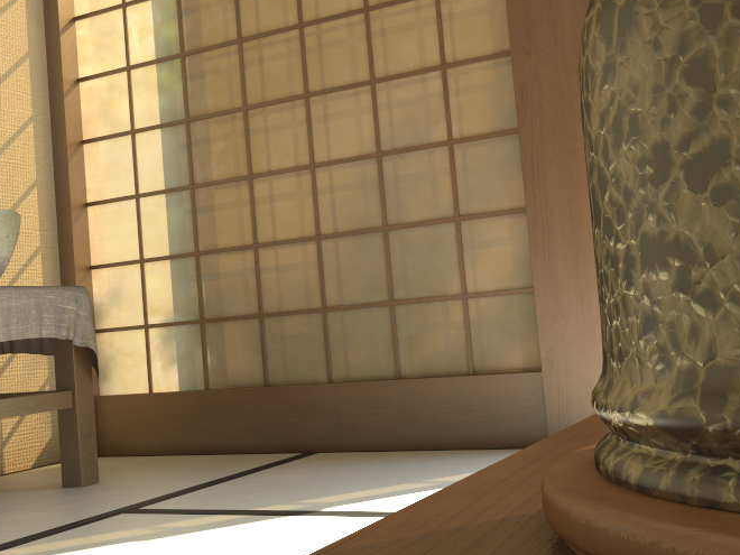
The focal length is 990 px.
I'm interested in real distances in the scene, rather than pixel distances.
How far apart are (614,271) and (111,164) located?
3787 millimetres

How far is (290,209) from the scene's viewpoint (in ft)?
11.4

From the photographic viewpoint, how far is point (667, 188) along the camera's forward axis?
192 millimetres

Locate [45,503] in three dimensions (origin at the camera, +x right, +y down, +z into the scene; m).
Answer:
(-0.86, 0.60, 2.61)

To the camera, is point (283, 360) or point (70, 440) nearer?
point (70, 440)

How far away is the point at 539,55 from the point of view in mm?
3012

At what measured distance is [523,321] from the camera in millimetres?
3123

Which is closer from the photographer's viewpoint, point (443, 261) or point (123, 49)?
point (443, 261)

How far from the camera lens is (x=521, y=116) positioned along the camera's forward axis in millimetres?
3033

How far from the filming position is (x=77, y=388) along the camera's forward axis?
2.91 meters

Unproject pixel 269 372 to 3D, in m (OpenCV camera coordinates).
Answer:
(-0.36, 0.34, 3.51)

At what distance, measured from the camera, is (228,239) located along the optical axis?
3590 millimetres

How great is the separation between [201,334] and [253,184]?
586 millimetres

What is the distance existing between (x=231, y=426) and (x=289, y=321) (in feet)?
1.42

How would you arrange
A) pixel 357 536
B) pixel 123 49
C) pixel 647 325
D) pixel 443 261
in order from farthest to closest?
pixel 123 49 → pixel 443 261 → pixel 357 536 → pixel 647 325

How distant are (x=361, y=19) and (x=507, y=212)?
33.3 inches

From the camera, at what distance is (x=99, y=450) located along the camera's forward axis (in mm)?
3770

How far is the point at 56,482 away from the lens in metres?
3.03

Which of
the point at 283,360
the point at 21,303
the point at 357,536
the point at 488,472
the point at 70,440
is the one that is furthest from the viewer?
the point at 283,360

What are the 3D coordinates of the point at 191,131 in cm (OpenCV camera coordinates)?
(-67, -54, 366)

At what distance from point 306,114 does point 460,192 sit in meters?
0.63

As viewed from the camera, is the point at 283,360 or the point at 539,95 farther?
the point at 283,360

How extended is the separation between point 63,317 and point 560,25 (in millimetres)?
1705
